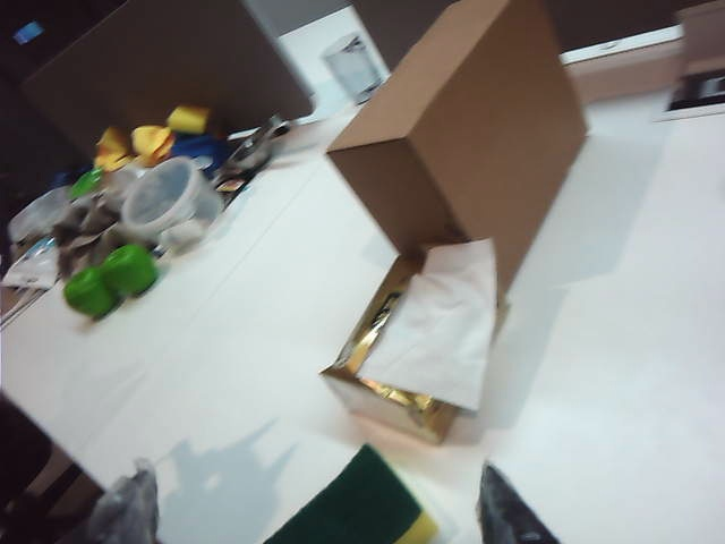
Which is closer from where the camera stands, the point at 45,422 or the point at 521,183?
the point at 521,183

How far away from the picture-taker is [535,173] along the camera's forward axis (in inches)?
18.25

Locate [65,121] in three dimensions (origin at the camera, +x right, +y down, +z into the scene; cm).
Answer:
(-83.6, -40.9, 142.5)

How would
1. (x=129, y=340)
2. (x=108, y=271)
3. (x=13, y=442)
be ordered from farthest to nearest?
1. (x=13, y=442)
2. (x=108, y=271)
3. (x=129, y=340)

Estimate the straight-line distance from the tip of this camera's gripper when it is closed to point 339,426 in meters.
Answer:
0.355

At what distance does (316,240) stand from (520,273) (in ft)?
1.019

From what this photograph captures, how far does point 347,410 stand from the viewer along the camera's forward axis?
445 millimetres

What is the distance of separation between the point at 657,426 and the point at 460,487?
0.418ft

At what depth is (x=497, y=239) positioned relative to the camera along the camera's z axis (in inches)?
16.79

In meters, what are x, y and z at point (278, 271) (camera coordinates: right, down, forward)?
(-0.120, 0.001, 0.681)

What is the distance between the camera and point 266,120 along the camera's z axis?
0.979m

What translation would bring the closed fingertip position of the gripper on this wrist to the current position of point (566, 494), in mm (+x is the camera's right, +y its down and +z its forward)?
(127, 96, 212)

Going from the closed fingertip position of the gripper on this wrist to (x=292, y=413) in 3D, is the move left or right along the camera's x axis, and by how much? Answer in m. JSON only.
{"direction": "left", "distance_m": 0.061}

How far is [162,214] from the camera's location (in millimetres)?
939

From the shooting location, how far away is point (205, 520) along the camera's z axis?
440 millimetres

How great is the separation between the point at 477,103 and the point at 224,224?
593mm

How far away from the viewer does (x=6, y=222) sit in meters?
1.459

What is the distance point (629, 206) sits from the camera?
1.455 feet

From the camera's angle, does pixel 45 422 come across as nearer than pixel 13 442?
Yes

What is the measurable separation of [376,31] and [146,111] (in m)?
0.696

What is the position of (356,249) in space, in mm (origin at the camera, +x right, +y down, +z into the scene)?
(-15, -25, 618)

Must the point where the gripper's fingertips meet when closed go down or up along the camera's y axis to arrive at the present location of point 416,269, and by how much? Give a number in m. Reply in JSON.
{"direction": "up", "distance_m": 0.038}

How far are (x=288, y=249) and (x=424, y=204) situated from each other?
1.151ft

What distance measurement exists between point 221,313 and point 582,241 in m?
0.453

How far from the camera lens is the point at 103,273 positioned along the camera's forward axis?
0.860 meters

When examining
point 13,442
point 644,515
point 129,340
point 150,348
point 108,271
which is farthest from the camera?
point 13,442
